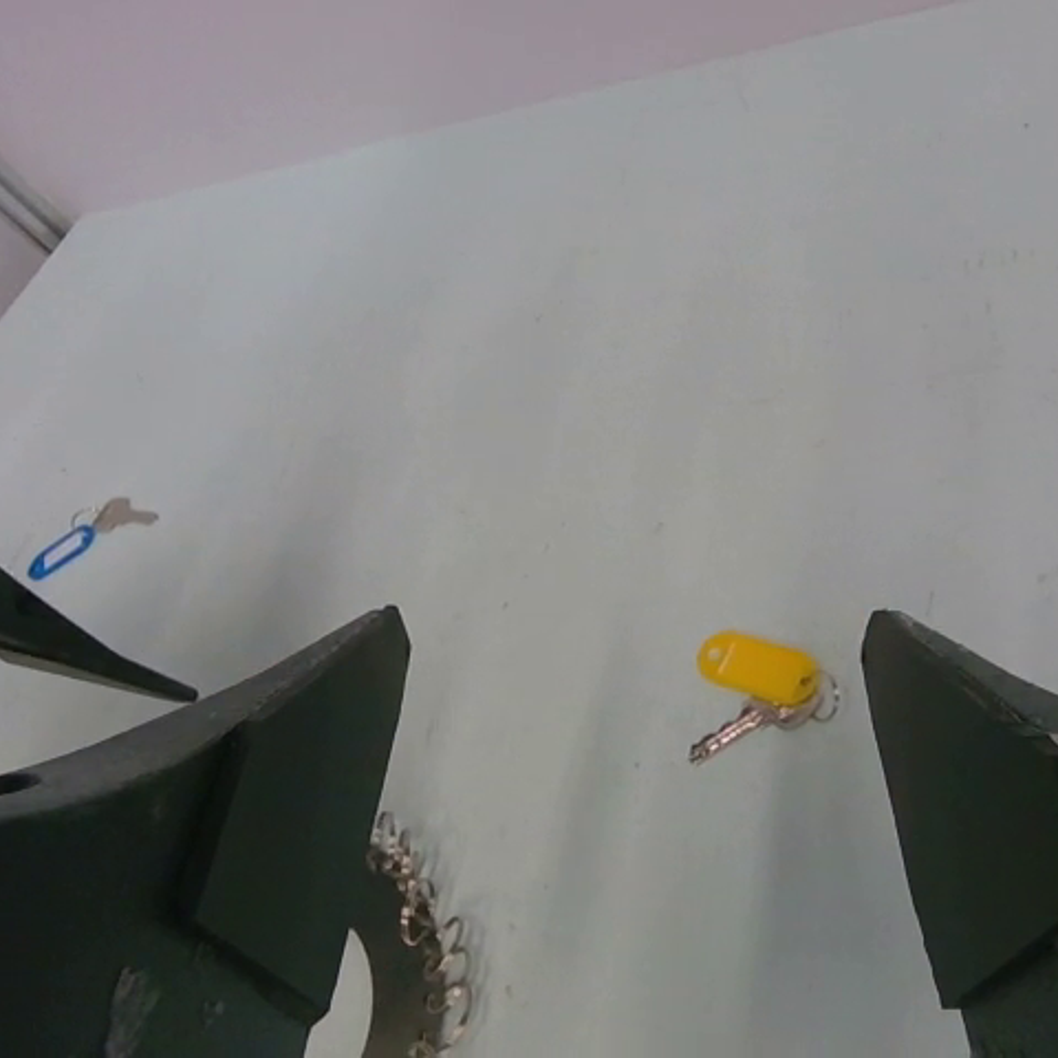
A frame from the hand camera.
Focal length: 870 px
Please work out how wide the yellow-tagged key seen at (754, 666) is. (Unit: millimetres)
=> My estimate is 22 mm.
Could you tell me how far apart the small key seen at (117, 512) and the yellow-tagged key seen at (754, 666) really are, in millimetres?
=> Estimated: 426 mm.
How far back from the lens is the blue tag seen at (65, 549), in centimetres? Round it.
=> The blue tag seen at (65, 549) sits about 53 cm away.
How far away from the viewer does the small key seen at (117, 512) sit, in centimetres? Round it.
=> Estimated at 53 cm.
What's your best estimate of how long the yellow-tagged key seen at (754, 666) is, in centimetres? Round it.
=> I'd say 5 cm.
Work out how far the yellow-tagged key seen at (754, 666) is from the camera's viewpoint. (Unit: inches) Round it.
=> About 13 in from the camera.
